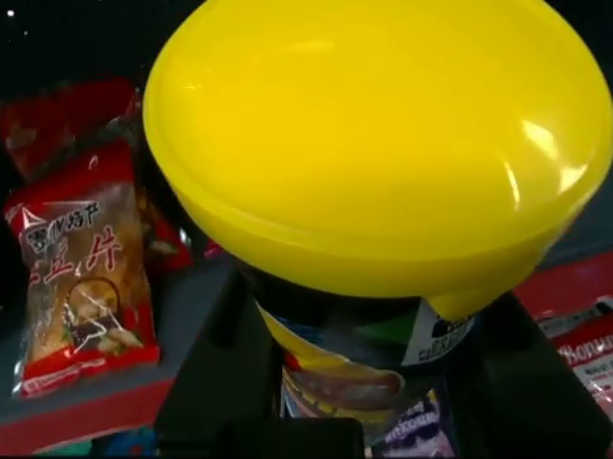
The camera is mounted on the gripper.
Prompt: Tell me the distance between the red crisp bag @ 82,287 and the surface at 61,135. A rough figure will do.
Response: 24 cm

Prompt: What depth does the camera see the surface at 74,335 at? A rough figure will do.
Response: 44 cm

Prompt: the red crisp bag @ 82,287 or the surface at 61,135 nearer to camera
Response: the red crisp bag @ 82,287

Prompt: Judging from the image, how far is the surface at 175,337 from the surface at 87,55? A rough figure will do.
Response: 37 cm

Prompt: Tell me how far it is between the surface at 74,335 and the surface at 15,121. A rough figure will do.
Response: 32 cm

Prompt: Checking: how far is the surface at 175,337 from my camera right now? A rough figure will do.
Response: 44 cm

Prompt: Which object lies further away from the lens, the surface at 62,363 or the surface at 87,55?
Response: the surface at 87,55

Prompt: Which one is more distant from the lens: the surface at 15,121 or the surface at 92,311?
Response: the surface at 15,121

